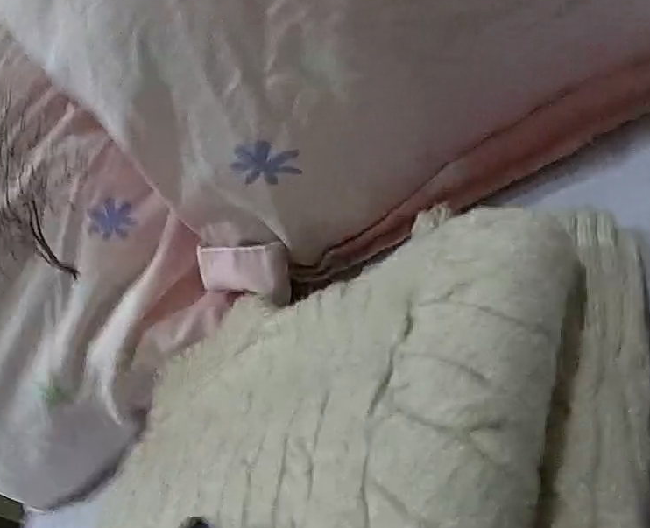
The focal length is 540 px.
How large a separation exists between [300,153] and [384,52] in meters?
0.054

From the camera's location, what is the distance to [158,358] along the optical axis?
0.959 feet

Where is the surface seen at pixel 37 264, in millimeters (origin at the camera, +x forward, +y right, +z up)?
(291, -172, 8)

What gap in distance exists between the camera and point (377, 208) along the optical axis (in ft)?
0.728

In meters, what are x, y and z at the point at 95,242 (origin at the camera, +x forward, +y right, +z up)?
(0.286, -0.129, 0.017)

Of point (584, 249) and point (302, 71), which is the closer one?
point (584, 249)

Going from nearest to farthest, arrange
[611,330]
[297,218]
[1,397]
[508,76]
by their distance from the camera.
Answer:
[611,330] → [508,76] → [297,218] → [1,397]

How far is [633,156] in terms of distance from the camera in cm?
14.7

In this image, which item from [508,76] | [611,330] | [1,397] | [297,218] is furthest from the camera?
[1,397]

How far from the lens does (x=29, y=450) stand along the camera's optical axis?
0.356 m

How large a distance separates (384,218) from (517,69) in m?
0.081

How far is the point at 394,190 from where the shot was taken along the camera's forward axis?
0.217m

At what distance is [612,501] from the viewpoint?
0.097 metres

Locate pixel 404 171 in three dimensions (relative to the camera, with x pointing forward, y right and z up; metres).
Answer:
(0.212, 0.030, 0.037)

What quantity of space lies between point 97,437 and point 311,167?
0.828 feet

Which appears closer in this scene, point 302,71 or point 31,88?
point 302,71

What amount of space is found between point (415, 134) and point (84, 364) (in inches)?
9.20

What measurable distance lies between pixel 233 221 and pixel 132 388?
0.430ft

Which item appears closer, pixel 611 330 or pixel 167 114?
pixel 611 330

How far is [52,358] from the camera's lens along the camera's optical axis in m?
0.310

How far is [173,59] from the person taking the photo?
187 mm

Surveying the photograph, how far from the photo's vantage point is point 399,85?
19.3cm

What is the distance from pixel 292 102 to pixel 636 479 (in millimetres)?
170
